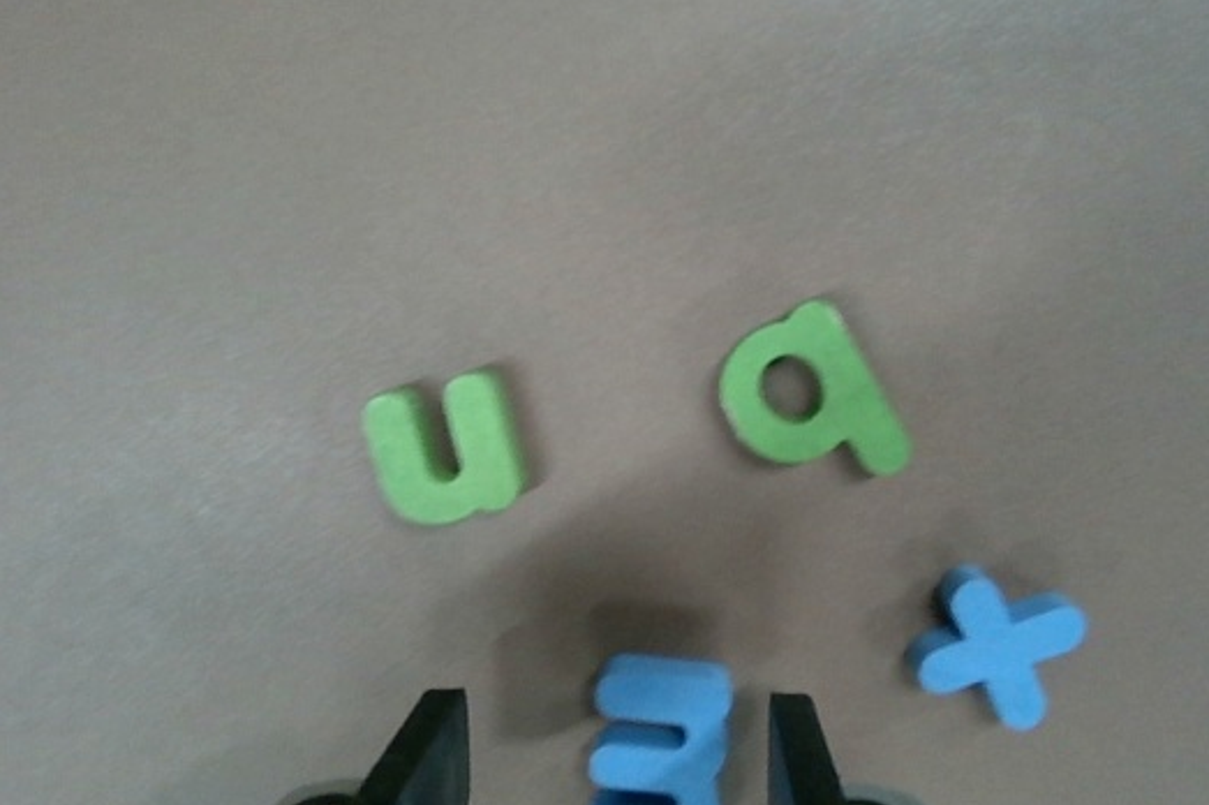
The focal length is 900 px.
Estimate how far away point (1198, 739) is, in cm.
16.6
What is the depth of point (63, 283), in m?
0.154
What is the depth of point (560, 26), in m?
0.147
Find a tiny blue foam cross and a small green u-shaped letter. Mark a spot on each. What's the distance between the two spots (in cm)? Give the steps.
Tiny blue foam cross: pixel (995, 641), depth ≈ 15.5 cm
Small green u-shaped letter: pixel (424, 491), depth ≈ 15.2 cm
Offset across the image ≈ 10.2 cm
Depth offset = 15.5 - 15.2 = 0.3 cm
Total distance = √(offset across the image² + depth offset²) = √(10.2² + 0.3²) = 10.2 cm
